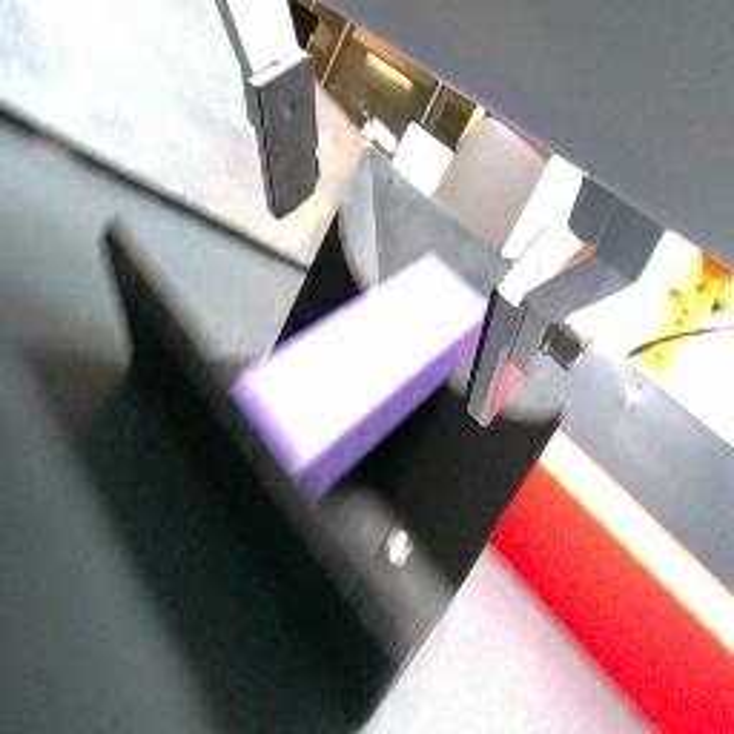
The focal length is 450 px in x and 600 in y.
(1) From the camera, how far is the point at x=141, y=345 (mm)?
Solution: Maybe 143 millimeters.
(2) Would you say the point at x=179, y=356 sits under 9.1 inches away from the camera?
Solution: yes
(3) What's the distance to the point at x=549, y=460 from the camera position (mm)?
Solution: Estimated at 256 millimeters.
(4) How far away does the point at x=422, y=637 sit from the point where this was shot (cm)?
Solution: Around 14.4 centimeters.
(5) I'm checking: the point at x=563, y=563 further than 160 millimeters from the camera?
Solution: yes
